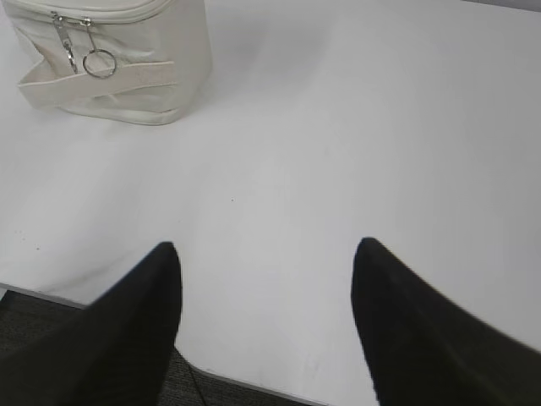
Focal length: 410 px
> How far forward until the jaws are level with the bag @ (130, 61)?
About 34.1 centimetres
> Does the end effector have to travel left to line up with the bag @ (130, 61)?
Yep
